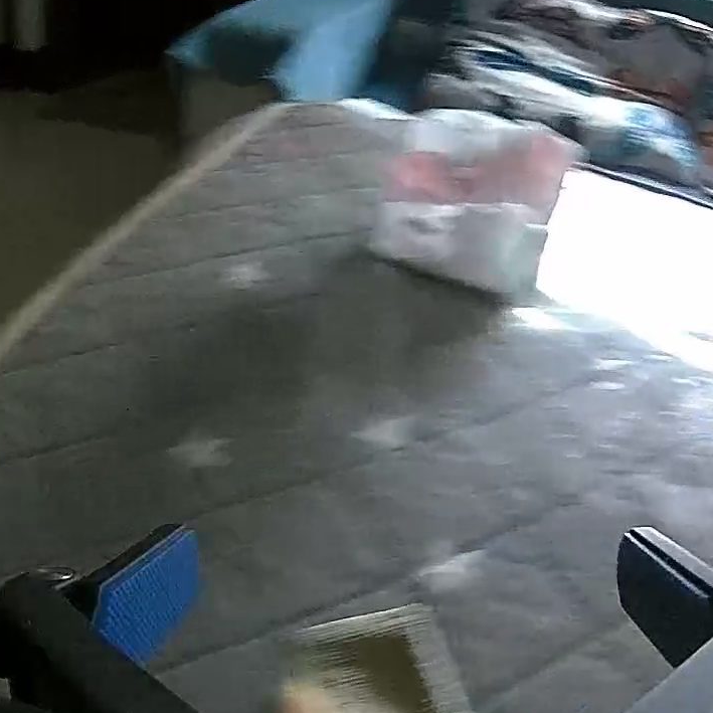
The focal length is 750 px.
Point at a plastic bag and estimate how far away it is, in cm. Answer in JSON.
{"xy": [471, 189], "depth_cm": 37.9}
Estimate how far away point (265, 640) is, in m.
0.226
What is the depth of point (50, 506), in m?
0.249
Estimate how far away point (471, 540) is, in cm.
27.1
